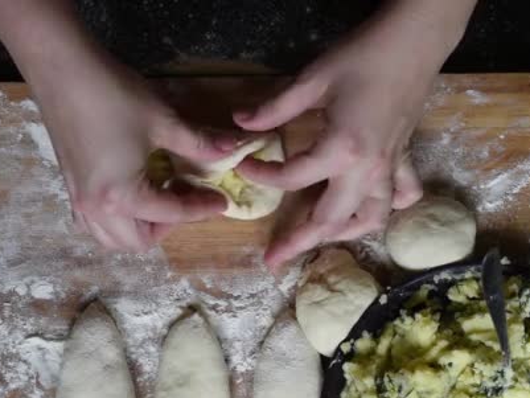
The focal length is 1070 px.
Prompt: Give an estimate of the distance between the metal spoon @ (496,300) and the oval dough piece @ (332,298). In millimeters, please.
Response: 116 mm

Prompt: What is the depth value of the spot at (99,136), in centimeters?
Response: 65.8 cm

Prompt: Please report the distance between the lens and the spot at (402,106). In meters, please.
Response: 0.672 m

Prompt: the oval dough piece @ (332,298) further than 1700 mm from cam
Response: No

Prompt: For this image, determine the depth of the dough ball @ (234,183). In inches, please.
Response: 30.1 in

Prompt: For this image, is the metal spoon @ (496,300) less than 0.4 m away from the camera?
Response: No

